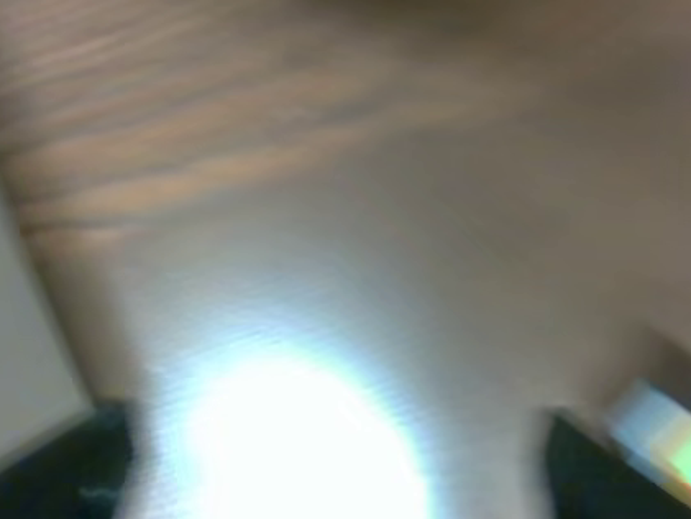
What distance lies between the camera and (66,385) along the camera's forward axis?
0.812 ft

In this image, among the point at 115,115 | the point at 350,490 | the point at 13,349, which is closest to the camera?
the point at 13,349

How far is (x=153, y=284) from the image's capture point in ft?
0.846

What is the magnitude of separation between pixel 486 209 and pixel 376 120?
0.068 metres

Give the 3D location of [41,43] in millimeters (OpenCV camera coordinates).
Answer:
(-139, -99, 237)

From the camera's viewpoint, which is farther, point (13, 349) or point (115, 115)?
point (115, 115)

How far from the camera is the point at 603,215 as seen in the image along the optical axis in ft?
0.856

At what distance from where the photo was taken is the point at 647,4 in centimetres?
24.5

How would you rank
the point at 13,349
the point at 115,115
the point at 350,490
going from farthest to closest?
the point at 350,490 → the point at 115,115 → the point at 13,349

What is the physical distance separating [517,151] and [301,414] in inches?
6.61

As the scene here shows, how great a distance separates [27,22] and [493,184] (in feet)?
0.750

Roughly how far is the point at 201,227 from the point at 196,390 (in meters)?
0.083

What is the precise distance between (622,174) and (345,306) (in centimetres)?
14.8

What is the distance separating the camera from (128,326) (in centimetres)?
26.1

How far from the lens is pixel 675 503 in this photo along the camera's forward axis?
0.063 m

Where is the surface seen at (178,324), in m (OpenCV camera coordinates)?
(-0.083, 0.032, 0.262)

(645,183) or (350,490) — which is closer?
(645,183)

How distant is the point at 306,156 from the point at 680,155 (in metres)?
0.179

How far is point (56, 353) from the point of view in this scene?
24.8cm

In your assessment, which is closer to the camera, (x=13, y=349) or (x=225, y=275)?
(x=13, y=349)

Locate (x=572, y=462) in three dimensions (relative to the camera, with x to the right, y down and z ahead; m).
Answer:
(0.036, 0.032, 0.085)

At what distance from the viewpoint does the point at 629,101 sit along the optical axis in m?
0.252

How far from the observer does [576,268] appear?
0.265 meters
